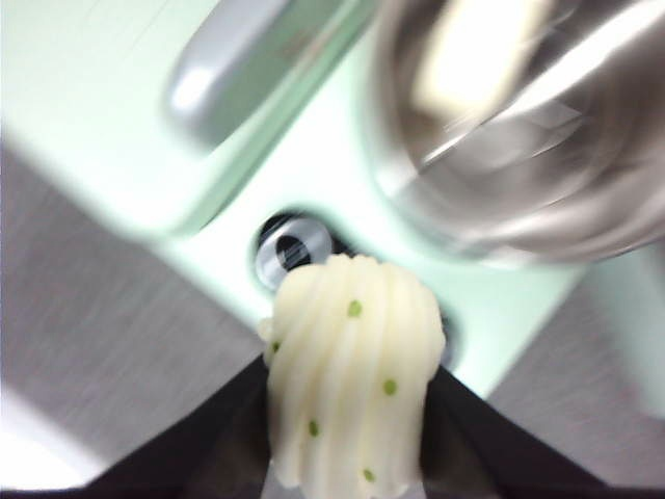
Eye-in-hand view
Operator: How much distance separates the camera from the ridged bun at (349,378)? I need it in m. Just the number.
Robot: 0.091
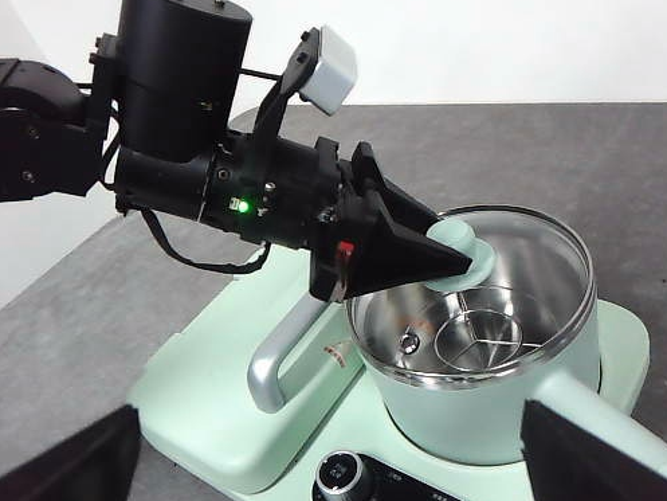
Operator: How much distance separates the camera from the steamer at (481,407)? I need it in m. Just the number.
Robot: 0.344
